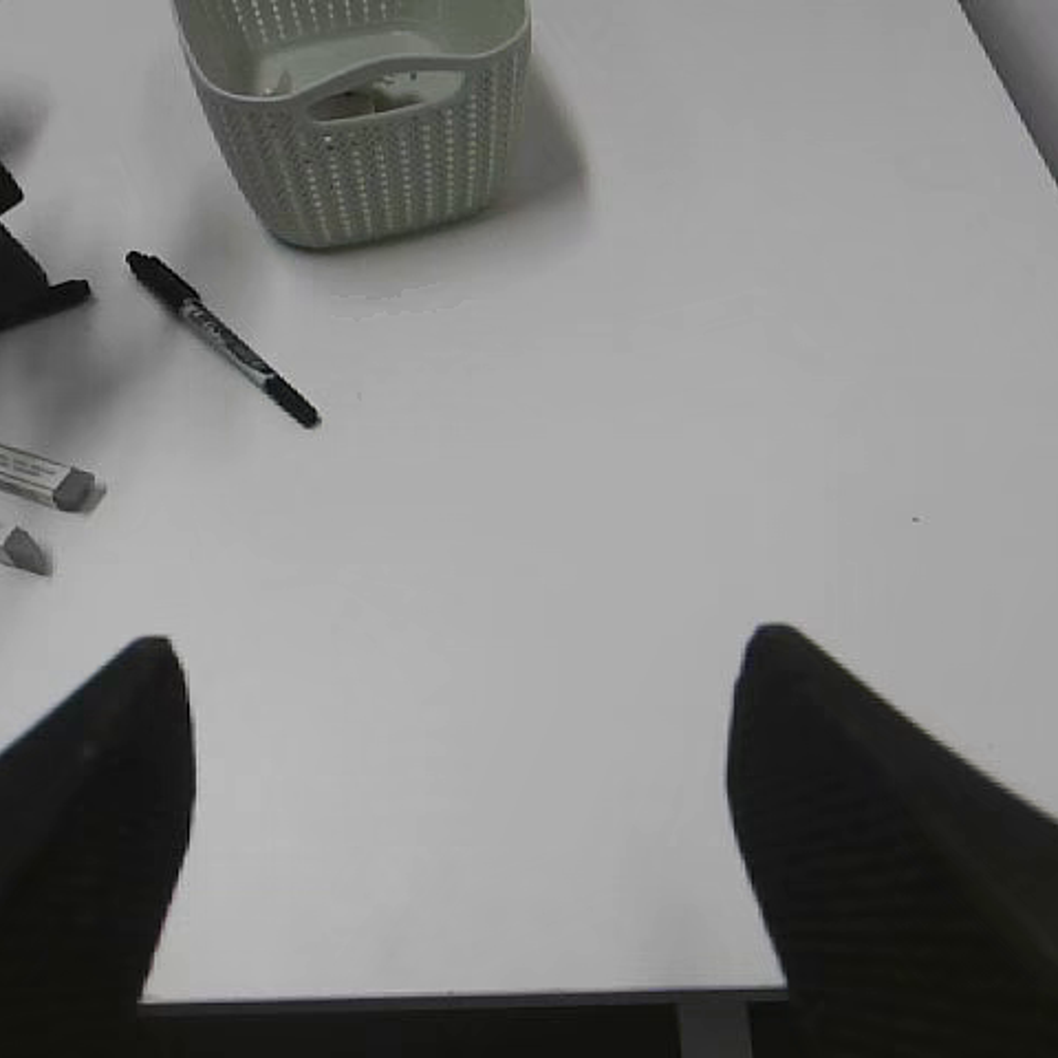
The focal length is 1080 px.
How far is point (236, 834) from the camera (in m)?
0.351
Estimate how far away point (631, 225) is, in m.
0.515
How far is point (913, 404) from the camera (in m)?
0.440
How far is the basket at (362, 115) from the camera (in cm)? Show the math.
Actual size ≈ 13.5 cm
Opposite edges: (210, 123), (519, 123)
Size in pixels = 519 − 210 = 309 px
Depth = focal length × actual size ÷ size in pixels = 1080 × 13.5 ÷ 309 = 47.2 cm
